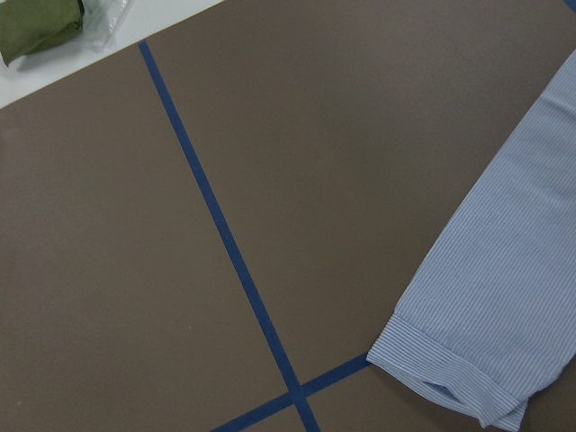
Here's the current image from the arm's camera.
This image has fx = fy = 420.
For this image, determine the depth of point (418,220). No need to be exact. 36 centimeters
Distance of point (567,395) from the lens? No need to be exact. 31 centimeters
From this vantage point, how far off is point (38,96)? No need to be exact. 44 centimeters
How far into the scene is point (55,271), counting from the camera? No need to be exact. 38 centimeters
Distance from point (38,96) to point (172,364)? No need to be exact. 31 centimeters
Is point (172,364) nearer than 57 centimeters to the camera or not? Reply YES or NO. YES
